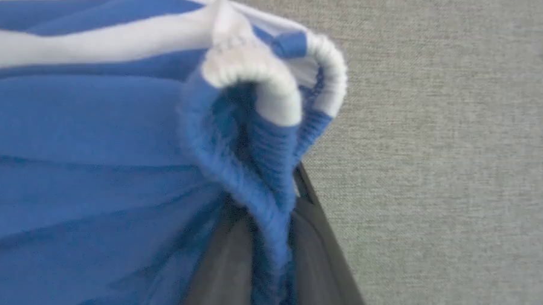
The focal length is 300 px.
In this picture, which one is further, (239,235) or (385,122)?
(385,122)

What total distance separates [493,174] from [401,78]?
0.177 ft

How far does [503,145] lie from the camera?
123 mm

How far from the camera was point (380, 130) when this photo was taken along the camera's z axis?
11.7cm

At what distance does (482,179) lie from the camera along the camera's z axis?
0.122m

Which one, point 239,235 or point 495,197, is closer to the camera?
point 239,235

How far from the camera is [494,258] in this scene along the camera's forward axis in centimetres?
12.4

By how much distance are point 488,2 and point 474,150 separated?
0.062 meters

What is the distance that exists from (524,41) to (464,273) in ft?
0.324

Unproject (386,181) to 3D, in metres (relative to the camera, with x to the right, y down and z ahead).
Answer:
(0.044, 0.011, 0.118)

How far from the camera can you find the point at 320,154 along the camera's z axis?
4.51 inches

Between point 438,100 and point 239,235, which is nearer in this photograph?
point 239,235

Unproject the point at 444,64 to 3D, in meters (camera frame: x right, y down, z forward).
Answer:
(0.069, -0.035, 0.119)

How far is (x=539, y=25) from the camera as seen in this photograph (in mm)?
124

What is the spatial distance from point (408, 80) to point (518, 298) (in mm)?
99

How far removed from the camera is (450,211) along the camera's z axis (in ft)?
0.397

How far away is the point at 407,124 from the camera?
118 millimetres

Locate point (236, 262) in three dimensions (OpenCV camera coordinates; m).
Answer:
(-0.008, 0.024, 0.066)

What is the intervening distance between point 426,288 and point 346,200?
47 millimetres

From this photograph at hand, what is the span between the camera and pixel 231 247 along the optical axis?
0.226 ft

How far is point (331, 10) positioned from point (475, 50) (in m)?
0.061
